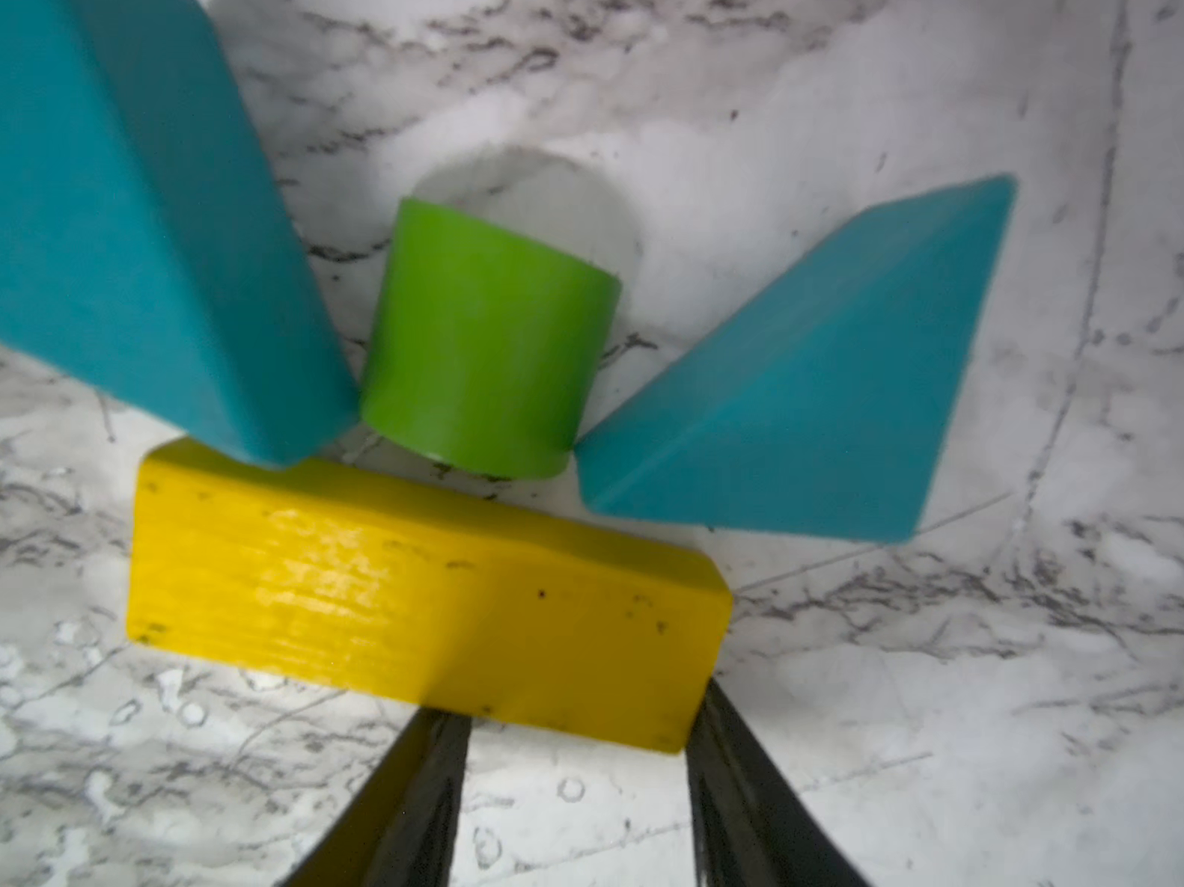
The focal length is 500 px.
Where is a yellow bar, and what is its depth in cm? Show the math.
Position in the image: (408, 597)
Edges: (133, 532), (716, 659)
Span in pixels = sqrt((716 - 133)^2 + (659 - 532)^2) = 597 px
Physical span ≈ 9.2 cm
Distance = focal length * physical span / span in pixels = 500 * 9.2 / 597 = 7.7 cm
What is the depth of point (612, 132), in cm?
7.7
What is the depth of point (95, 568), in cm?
8.8
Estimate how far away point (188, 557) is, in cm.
7.6
